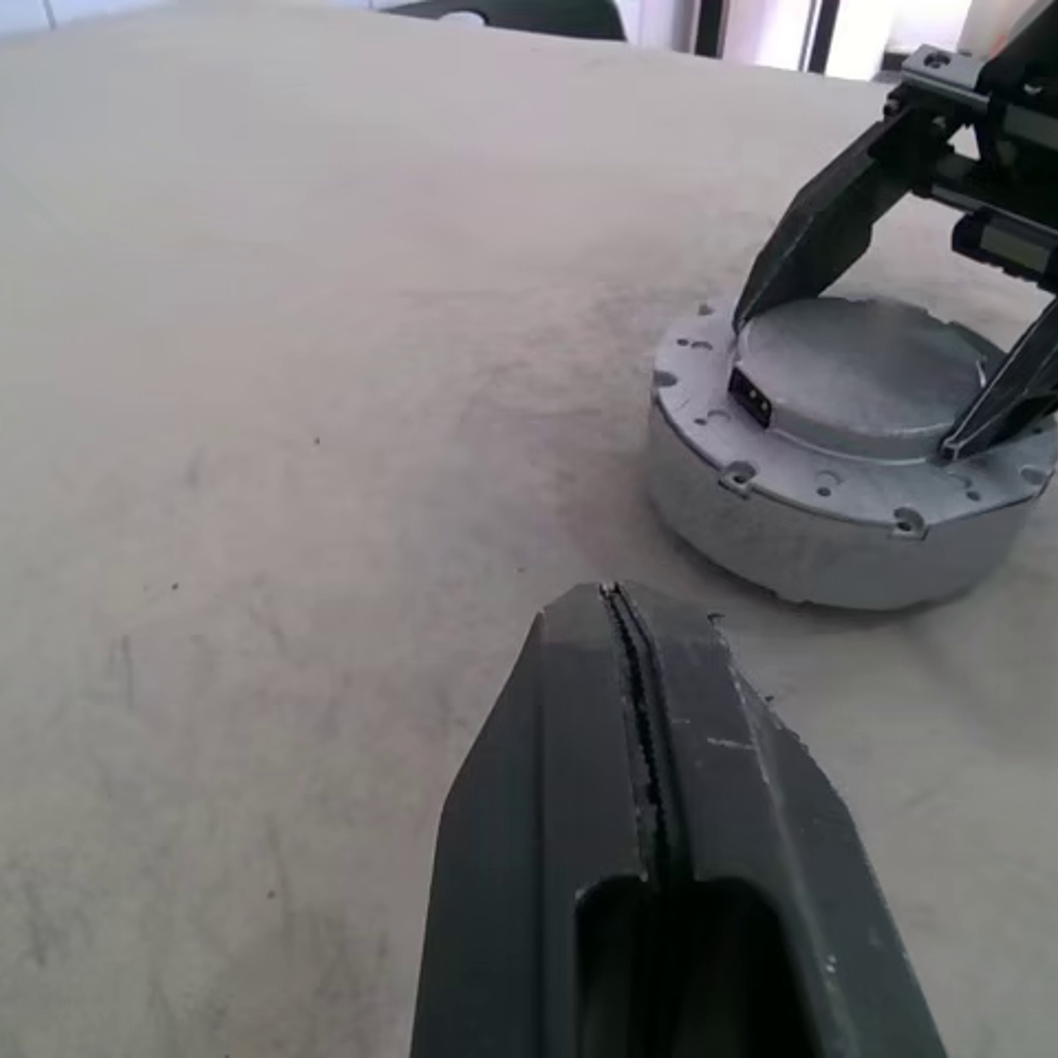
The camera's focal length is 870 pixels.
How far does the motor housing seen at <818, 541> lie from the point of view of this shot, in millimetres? 180 mm
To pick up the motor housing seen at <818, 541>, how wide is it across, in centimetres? 8.7 cm
